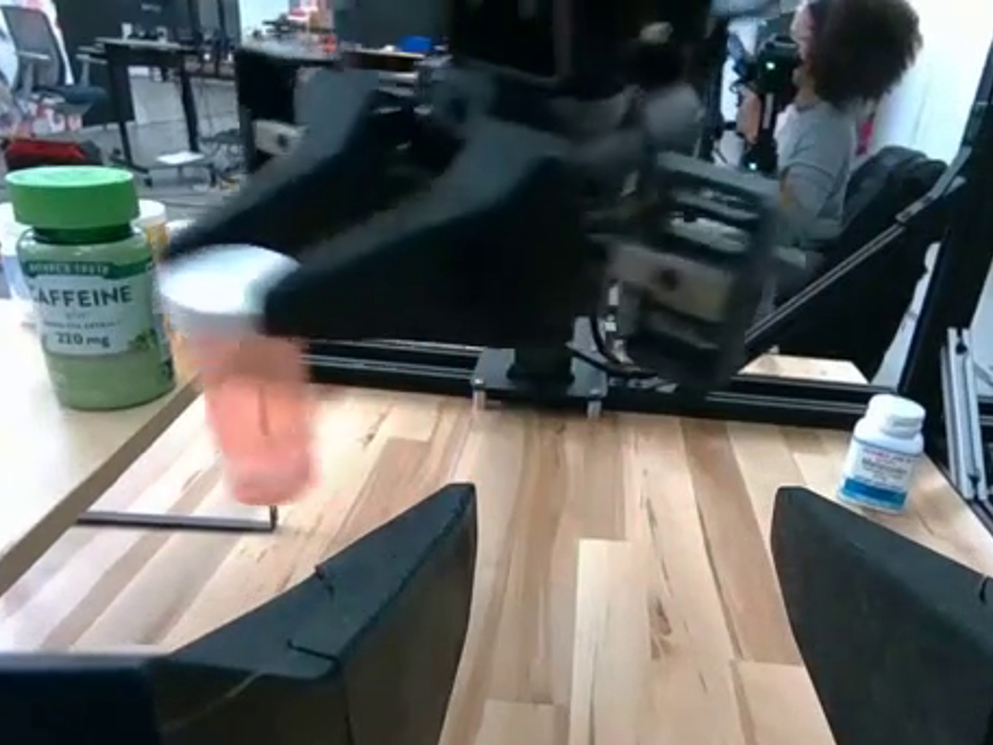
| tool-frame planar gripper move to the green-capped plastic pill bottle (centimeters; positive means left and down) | 21.5, -1.3 |
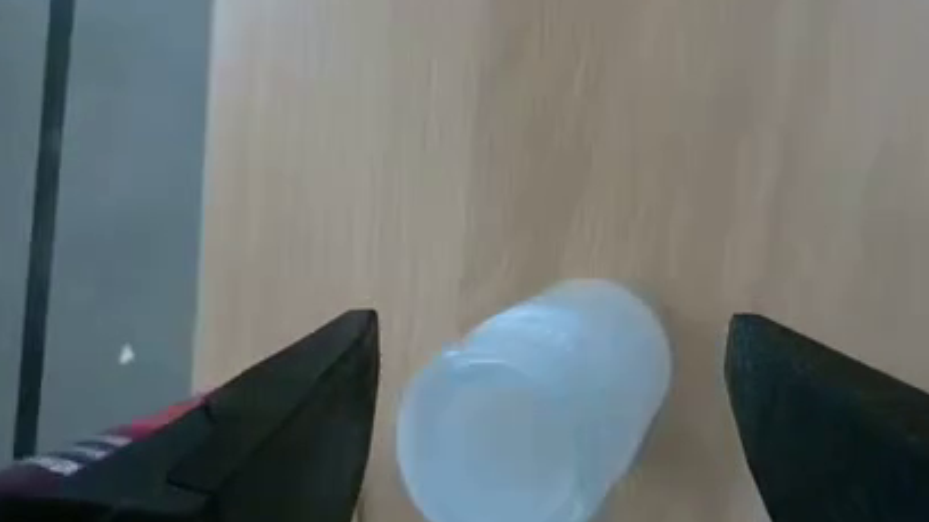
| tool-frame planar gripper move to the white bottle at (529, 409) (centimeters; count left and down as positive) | 0.6, 0.3 |
